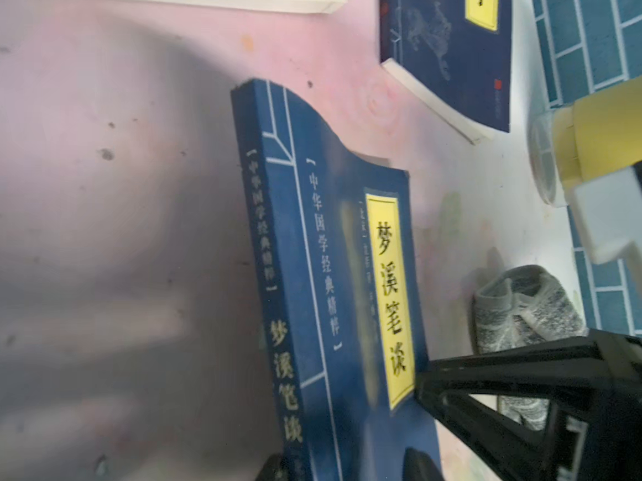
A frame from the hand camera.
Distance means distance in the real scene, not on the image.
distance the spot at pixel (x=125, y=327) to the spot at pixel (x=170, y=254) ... 22 mm
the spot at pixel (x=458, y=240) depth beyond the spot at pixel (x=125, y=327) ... 148 mm
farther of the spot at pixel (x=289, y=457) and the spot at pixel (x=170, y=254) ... the spot at pixel (x=170, y=254)
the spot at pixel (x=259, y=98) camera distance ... 83 mm
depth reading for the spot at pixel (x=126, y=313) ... 106 mm
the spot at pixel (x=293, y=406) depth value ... 79 mm
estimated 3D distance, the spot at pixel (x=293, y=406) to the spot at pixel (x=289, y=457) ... 10 mm
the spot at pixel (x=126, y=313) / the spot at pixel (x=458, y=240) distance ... 210 mm
